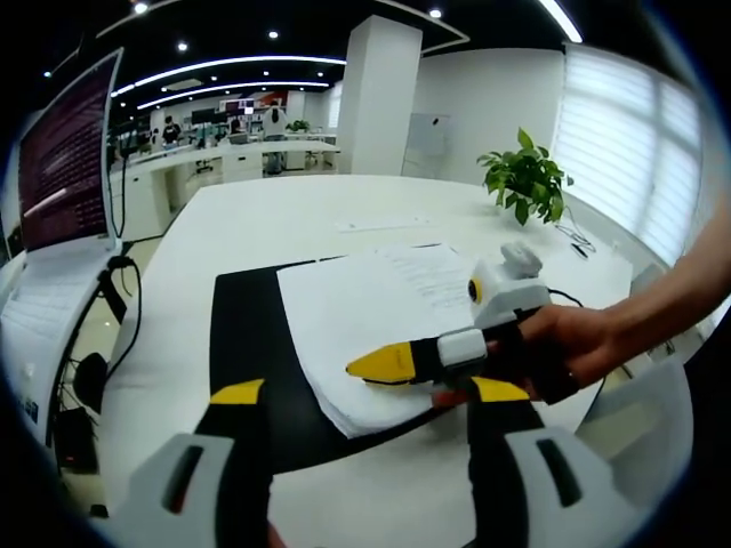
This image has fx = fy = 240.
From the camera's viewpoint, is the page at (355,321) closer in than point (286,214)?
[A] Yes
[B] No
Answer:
[A]
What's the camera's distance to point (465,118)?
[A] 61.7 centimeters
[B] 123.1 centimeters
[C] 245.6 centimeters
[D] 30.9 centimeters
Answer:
[C]
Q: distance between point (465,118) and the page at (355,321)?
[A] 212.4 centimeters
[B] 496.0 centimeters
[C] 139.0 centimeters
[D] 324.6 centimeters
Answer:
[D]
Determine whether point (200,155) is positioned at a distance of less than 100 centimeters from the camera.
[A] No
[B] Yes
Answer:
[A]
